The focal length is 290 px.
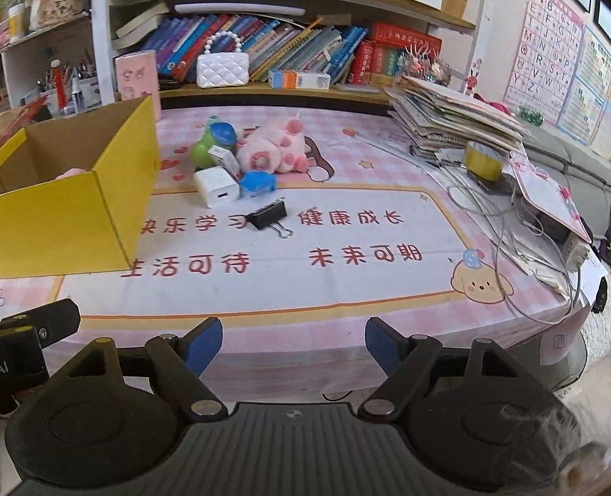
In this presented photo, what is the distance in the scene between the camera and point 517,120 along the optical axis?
0.926 meters

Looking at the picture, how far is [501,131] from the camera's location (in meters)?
0.505

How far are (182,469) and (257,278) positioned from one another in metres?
0.249

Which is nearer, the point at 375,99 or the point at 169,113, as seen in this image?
the point at 169,113

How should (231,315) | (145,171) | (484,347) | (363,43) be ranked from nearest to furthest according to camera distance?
(484,347) → (231,315) → (145,171) → (363,43)

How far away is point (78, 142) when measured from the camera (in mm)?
332

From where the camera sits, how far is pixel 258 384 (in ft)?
0.815

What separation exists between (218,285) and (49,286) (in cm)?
20.3

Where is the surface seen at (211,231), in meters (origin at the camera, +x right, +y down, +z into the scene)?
(-0.106, -0.019, 0.322)

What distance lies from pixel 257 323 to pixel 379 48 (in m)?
0.807

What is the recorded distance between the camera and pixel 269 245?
1.040 ft

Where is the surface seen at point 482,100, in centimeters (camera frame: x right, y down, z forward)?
(55.0, -45.3, 70.4)

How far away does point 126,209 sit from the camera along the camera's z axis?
0.849ft

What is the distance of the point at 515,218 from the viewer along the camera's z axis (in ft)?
1.374

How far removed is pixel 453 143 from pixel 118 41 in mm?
821

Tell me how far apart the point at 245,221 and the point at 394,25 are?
0.727 m

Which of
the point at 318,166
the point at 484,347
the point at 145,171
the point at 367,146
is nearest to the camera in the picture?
the point at 484,347

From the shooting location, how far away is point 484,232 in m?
0.393

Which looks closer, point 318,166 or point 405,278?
point 405,278

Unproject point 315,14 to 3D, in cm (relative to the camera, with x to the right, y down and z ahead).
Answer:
(3.5, -62.6, 60.5)

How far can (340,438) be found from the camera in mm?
48

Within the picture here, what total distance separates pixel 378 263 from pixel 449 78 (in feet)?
2.355

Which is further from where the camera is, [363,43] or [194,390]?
[363,43]
